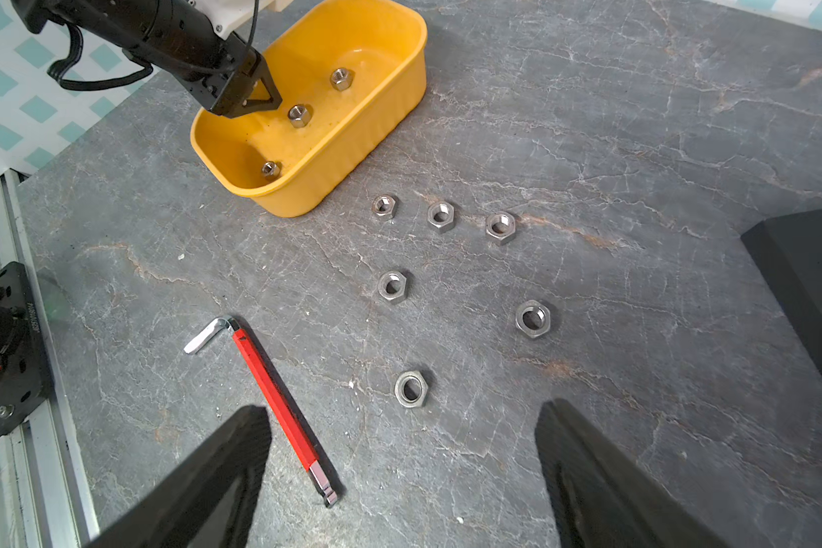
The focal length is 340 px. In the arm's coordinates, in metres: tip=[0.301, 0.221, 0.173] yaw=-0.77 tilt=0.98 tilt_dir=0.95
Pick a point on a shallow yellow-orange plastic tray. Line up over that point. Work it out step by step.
Shallow yellow-orange plastic tray: pixel (361, 33)
Spot straight below the gripper: (454, 436)
Offset right in the image: about -0.085 m
Offset up in the image: about 0.409 m
Image right, in the arm's axes = (cos(yaw), sin(yaw)) = (cos(-0.77), sin(-0.77)) = (0.718, -0.696)
Image up, in the arm's axes = (-sin(yaw), cos(yaw)) = (0.696, 0.718)
Move = offset right * image right + offset up * image up = -0.085 * (0.718, -0.696) + 0.409 * (0.696, 0.718) = (0.224, 0.353) m
New position = tip + move = (0.301, 0.221) + (0.224, 0.353) = (0.525, 0.574) m
Length of the move = sqrt(0.224^2 + 0.353^2) = 0.418 m
Lined up to begin with (within 0.02 m)? 0.418 >= 0.02, so no
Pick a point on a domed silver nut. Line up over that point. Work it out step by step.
Domed silver nut: pixel (534, 320)
Spot straight below the gripper: (454, 436)
Offset right in the image: about 0.066 m
Offset up in the image: about 0.074 m
Image right, in the arm's axes = (cos(yaw), sin(yaw)) = (cos(-0.77), sin(-0.77)) = (0.718, -0.696)
Image up, in the arm's axes = (-sin(yaw), cos(yaw)) = (0.696, 0.718)
Move = offset right * image right + offset up * image up = 0.066 * (0.718, -0.696) + 0.074 * (0.696, 0.718) = (0.099, 0.007) m
New position = tip + move = (0.301, 0.221) + (0.099, 0.007) = (0.400, 0.228) m
Length of the move = sqrt(0.099^2 + 0.007^2) = 0.099 m
Lined up to begin with (within 0.02 m)? 0.099 >= 0.02, so no
